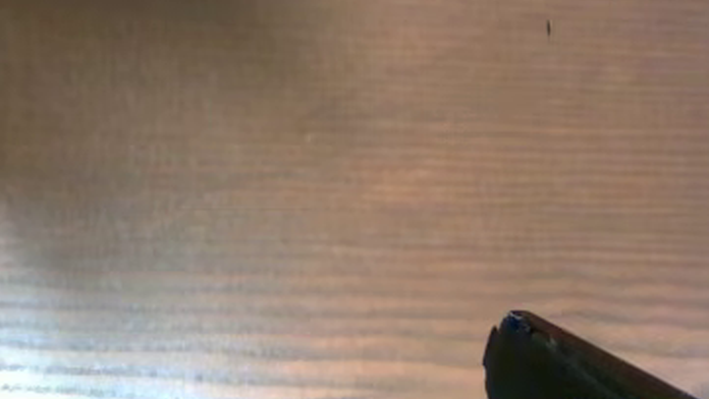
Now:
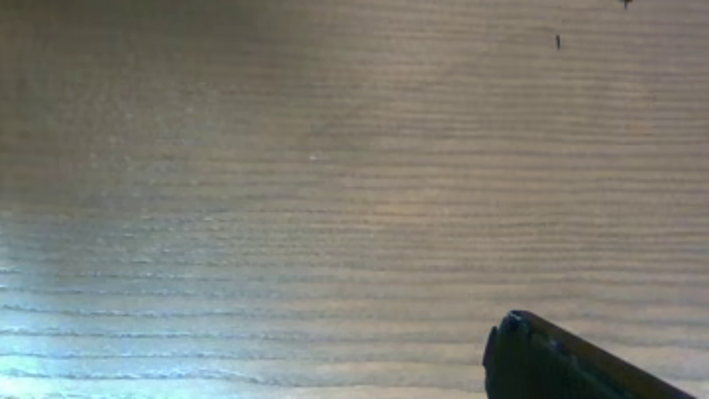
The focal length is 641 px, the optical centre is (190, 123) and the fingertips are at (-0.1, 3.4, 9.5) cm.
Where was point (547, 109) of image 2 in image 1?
[537, 92]
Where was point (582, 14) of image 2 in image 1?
[571, 1]
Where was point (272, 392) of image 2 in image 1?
[269, 364]
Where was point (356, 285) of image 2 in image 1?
[351, 263]
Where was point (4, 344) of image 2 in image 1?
[10, 316]
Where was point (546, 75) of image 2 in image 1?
[537, 60]
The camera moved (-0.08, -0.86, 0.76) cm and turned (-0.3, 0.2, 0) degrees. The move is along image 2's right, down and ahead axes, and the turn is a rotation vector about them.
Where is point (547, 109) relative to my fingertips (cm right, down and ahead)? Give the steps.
Same point in image 1: (537, 92)
Lens distortion: small
With the camera's turn undone = (537, 92) rotated by (0.3, -0.2, 0) degrees = (534, 89)
Parallax in y = 89 - 109 = -20 px
Pixels from centre = 89 - 123 = -34 px
Depth = (focal length * move down - pixels from centre * move ahead) / parallax = (641 * (-0.86) - (-34) * 0.76) / (-20) = (-551.26 - (-25.84)) / (-20) = -525.42 / (-20) = 26.3 cm
Right of the camera ≈ 14.9 cm
Down from the camera ≈ -0.6 cm
From the fingertips = (right, down, depth) - fingertips = (14.9, -0.6, 26.3) - (-0.1, 3.4, 9.5) = (15.0, -4.0, 16.8) cm
If I closed now, would that point be between the fingertips? no
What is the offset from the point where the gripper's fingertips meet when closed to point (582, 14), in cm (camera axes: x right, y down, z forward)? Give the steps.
Same point in image 1: (571, 1)
Lens distortion: small, but the shift is too small to rely on once the turn is undone
Depth by eye ≈ 26.2 cm
Right of the camera ≈ 16.2 cm
Down from the camera ≈ -4.5 cm
From the fingertips = (right, down, depth) - fingertips = (16.2, -4.5, 26.2) - (-0.1, 3.4, 9.5) = (16.3, -7.9, 16.7) cm
If I closed now, would that point be between the fingertips? no
